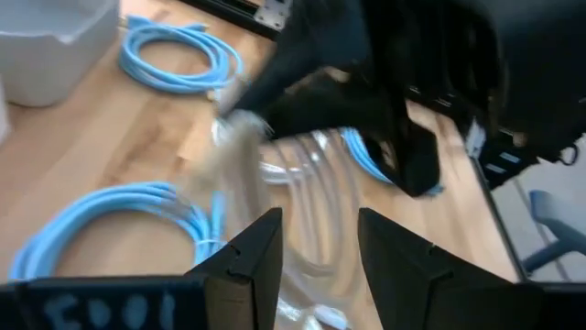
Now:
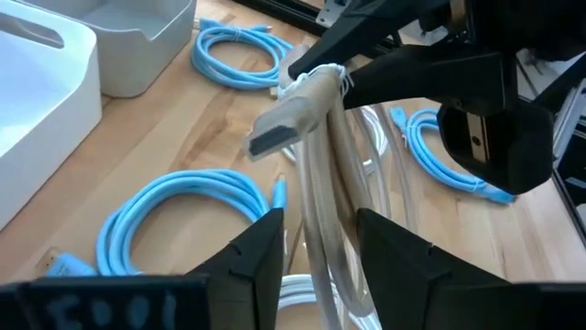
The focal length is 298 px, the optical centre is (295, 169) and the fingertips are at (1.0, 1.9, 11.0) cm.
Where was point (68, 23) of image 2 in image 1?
out of view
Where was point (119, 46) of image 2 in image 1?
[27, 51]
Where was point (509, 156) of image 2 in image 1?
[406, 171]
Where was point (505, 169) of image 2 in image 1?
[404, 181]
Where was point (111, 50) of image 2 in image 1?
[17, 57]
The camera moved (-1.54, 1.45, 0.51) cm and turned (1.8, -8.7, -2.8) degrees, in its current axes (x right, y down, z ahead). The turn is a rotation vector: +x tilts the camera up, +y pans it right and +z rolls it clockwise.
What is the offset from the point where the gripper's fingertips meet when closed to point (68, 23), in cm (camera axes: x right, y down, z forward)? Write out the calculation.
Same point in image 1: out of view, so can't triangulate
Depth by eye ≈ 22.3 cm
Right of the camera ≈ -17.3 cm
Down from the camera ≈ -11.1 cm
Offset = (right, down, depth) − fingertips = (-17.3, -11.1, 22.3) − (1.0, 1.9, 11.0) = (-18.3, -13.0, 11.3) cm
If I closed now, would that point be between the fingertips? no
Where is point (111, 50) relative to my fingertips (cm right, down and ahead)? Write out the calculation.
Same point in image 1: (17, 57)
Lens distortion: small
Without the rotation = (17, 57) rotated by (-1.8, 8.7, 2.8) degrees = (99, 69)
Shift in y = 69 − 50 = 19 px
Pixels from centre = 69 − 169 = -100 px
Depth = (focal length × move down − pixels from centre × move ahead) / shift = (298 × 1.45 − (-100) × 0.51) / 19 = (432.1 − (-51)) / 19 = 483.1 / 19 = 25.4 cm
Right of the camera ≈ -15.9 cm
Down from the camera ≈ -10.2 cm
Offset = (right, down, depth) − fingertips = (-15.9, -10.2, 25.4) − (1.0, 1.9, 11.0) = (-16.9, -12.1, 14.4) cm
If I closed now, would that point be between the fingertips? no
